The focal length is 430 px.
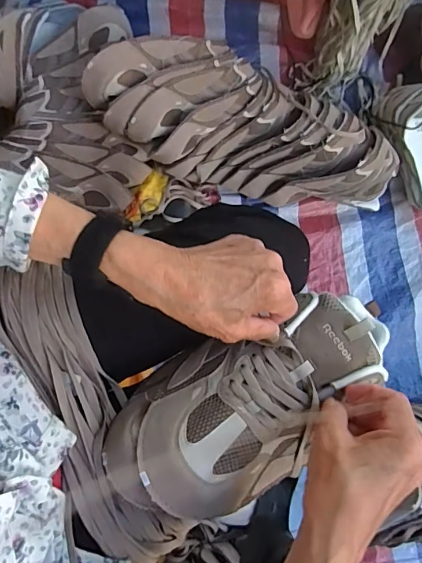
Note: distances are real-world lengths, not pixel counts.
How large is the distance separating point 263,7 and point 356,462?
928 millimetres

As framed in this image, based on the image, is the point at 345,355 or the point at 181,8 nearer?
the point at 345,355

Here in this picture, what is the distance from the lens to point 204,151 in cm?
77.6

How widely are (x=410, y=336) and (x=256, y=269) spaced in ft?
2.108

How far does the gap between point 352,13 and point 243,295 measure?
2.428 ft

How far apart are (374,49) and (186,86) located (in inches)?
20.51

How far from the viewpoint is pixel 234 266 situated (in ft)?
1.036

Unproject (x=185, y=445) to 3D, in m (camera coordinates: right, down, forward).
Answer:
(-0.019, 0.125, 0.325)

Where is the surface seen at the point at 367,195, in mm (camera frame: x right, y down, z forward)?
(291, -161, 795)

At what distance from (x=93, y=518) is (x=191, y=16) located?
966 millimetres

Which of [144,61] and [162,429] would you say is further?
[144,61]

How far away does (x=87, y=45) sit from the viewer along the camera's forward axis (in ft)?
2.486

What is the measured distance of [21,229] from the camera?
0.289 metres

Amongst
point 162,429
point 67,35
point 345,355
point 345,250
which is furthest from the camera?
point 345,250

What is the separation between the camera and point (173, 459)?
322mm

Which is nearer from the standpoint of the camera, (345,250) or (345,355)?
(345,355)

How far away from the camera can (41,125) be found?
0.697m

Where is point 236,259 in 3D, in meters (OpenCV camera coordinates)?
(0.019, -0.017, 0.321)

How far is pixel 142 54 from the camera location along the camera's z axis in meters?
0.650

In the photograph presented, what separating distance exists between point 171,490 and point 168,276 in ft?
0.529

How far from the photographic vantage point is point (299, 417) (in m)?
0.369

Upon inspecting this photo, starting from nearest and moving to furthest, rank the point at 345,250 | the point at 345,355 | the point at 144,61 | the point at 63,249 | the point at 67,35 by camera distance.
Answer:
the point at 63,249 → the point at 345,355 → the point at 144,61 → the point at 67,35 → the point at 345,250

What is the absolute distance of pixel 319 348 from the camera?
37.1 centimetres
